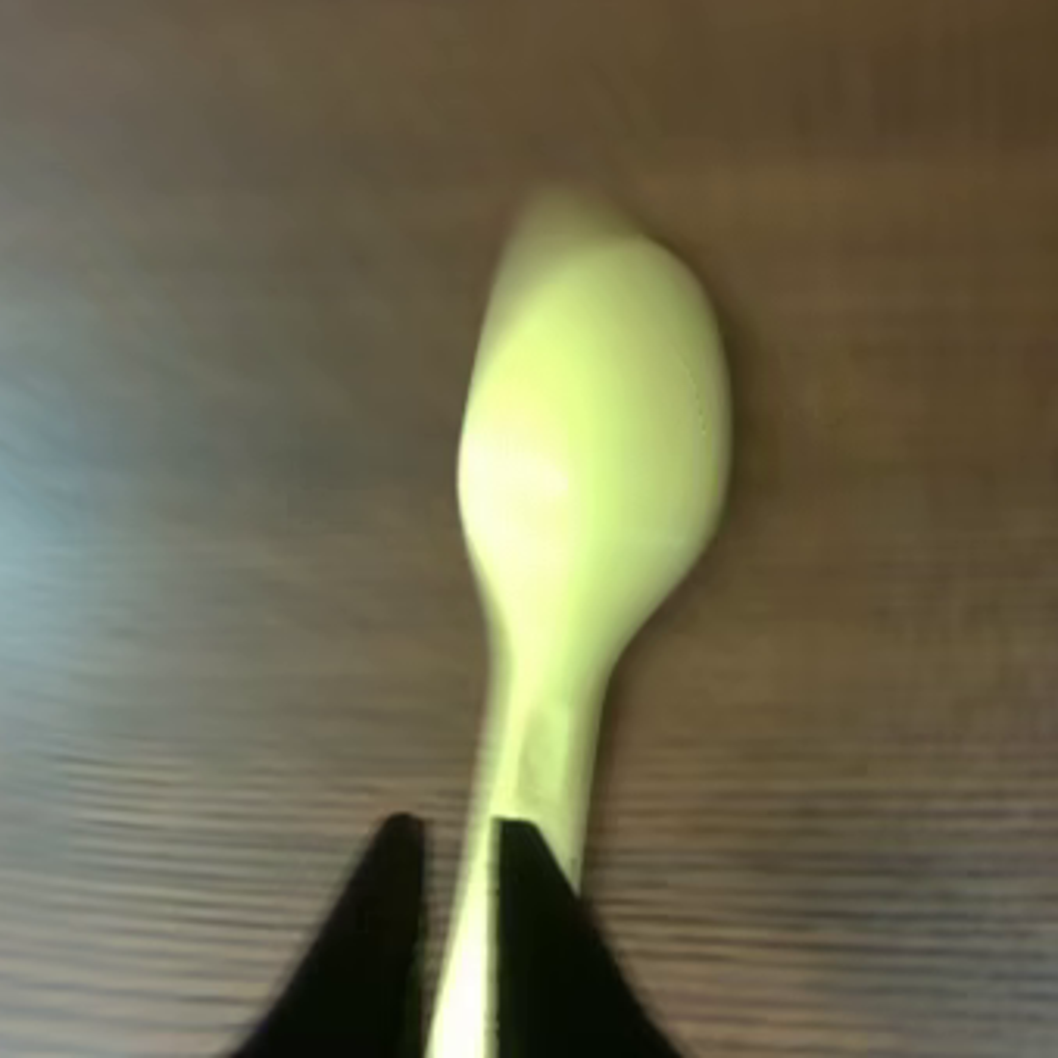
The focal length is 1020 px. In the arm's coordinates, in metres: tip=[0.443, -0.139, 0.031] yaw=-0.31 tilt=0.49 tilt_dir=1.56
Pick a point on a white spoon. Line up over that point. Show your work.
White spoon: at (597, 432)
Going straight down, the gripper lands at: (498, 782)
Error right in the image ≈ 0.013 m
Error up in the image ≈ 0.043 m
Image right, in the arm's axes = (cos(yaw), sin(yaw)) = (cos(-0.31), sin(-0.31)) = (0.952, -0.305)
Image up, in the arm's axes = (-sin(yaw), cos(yaw)) = (0.305, 0.952)
Move = error right · image right + error up · image up = 0.013 · (0.952, -0.305) + 0.043 · (0.305, 0.952) = (0.025, 0.037) m
Target = tip + move = (0.443, -0.139) + (0.025, 0.037) = (0.468, -0.102) m
Length of the move = √(0.025² + 0.037²) = 0.045 m
Lined up before moving (within 0.02 m)? 0.045 ≥ 0.02, so no
